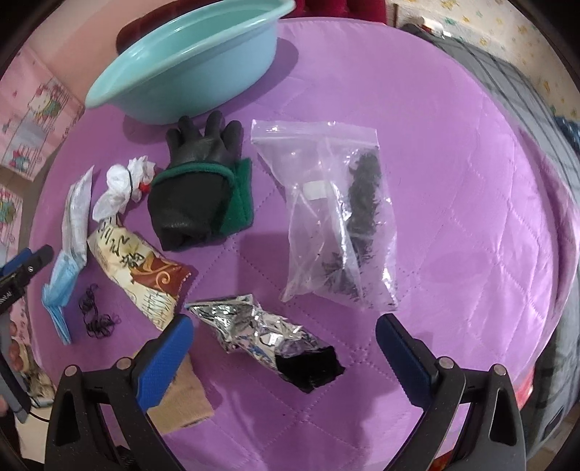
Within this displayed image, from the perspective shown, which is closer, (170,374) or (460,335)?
(170,374)

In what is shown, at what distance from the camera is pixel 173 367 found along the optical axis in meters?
0.081

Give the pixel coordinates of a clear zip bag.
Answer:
[334,217]

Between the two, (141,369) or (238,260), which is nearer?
(141,369)

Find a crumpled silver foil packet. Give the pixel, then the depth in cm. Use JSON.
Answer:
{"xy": [261, 330], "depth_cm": 11.9}

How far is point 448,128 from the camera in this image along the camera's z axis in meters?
0.150

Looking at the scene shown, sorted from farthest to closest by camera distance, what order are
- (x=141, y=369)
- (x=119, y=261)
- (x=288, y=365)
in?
(x=119, y=261) > (x=288, y=365) > (x=141, y=369)

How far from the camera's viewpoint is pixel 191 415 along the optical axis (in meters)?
0.103

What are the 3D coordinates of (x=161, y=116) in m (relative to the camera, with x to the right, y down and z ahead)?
(-0.130, -0.141, 0.174)

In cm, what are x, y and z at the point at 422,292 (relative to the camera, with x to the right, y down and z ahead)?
(9.1, 2.7, 12.8)

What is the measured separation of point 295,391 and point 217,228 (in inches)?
4.87

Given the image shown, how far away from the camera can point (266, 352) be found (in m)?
0.106

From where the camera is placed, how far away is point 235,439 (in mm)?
124

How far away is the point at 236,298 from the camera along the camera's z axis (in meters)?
0.135

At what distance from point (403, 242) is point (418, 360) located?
90 millimetres

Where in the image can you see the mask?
[62, 294]

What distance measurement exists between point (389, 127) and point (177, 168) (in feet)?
0.571

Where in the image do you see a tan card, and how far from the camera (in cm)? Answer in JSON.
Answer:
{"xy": [181, 399], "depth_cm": 10.8}

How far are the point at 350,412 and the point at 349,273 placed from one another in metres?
0.098

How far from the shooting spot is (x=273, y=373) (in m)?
0.134

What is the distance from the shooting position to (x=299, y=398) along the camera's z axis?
12.6 centimetres
